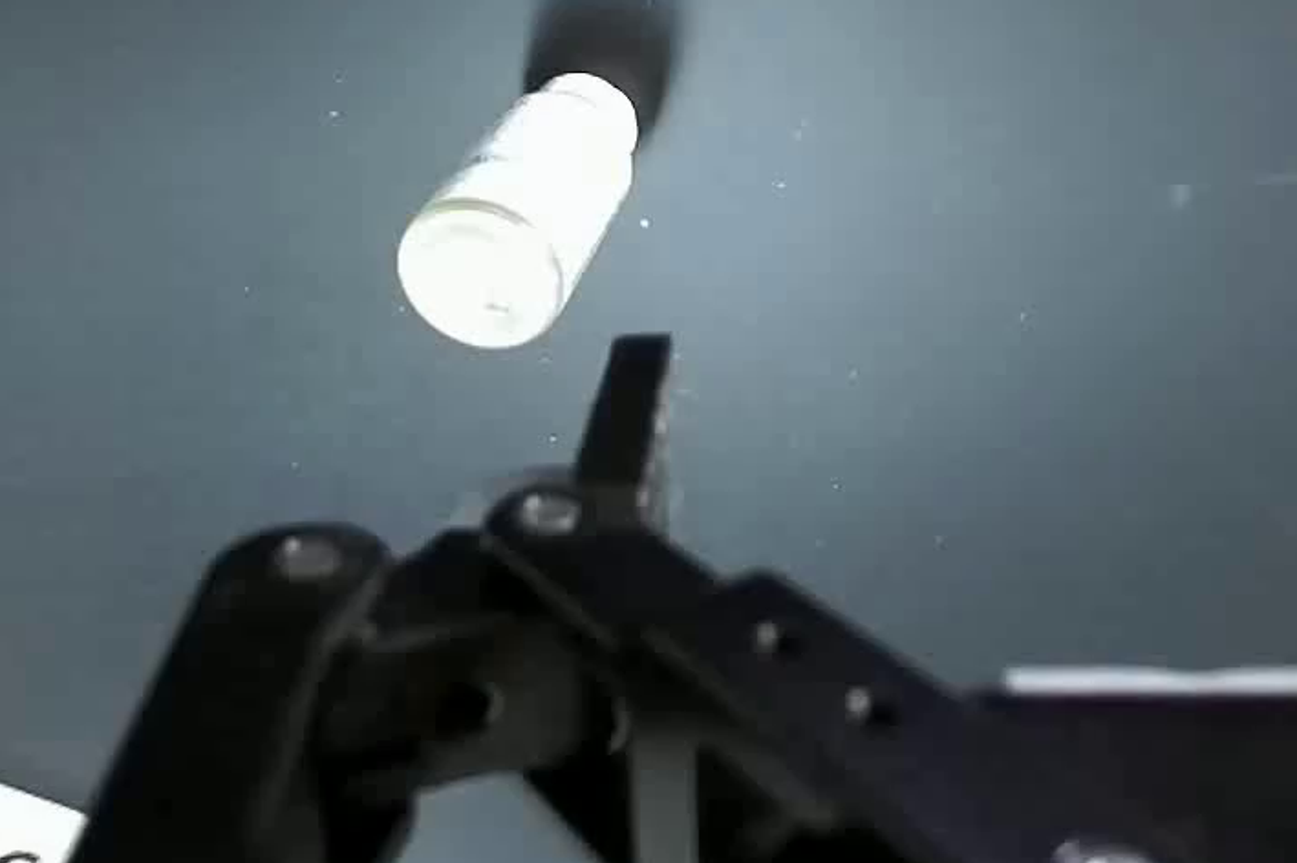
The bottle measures two inches across.
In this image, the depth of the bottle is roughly fifteen inches.
